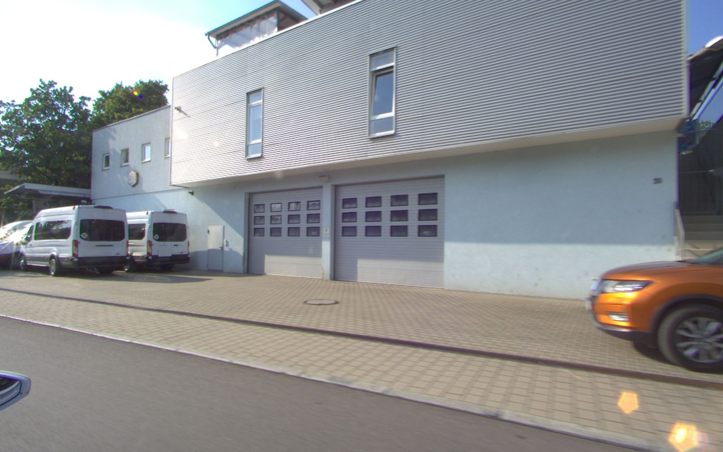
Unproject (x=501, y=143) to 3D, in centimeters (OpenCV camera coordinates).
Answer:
(378, -214, 1016)

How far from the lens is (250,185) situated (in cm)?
1663

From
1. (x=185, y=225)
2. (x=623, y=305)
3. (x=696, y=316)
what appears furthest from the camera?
(x=185, y=225)

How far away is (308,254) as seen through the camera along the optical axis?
49.0 ft

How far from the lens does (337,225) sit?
14.2m

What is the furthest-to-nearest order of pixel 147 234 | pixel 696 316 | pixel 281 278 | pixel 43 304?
1. pixel 147 234
2. pixel 281 278
3. pixel 43 304
4. pixel 696 316

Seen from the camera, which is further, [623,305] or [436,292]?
[436,292]

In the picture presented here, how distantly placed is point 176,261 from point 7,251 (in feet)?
26.5

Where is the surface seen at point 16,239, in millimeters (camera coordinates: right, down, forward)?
(-16484, 633, 17854)

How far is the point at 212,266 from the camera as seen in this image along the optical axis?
17.8 metres

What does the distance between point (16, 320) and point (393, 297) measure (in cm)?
761

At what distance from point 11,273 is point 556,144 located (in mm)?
20489

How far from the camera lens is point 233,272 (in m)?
16.2

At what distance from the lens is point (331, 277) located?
1402 centimetres

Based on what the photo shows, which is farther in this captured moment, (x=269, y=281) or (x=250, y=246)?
(x=250, y=246)

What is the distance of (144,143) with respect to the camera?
71.5 ft

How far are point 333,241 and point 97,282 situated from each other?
7932mm

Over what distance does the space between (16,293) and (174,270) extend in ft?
24.6

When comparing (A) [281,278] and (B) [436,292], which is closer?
(B) [436,292]

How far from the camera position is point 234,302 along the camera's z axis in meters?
8.41

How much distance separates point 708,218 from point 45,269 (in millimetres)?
23424

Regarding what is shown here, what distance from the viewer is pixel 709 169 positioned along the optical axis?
10416 millimetres

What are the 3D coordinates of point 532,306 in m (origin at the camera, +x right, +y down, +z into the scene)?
(3.91, 1.76, 8.50)
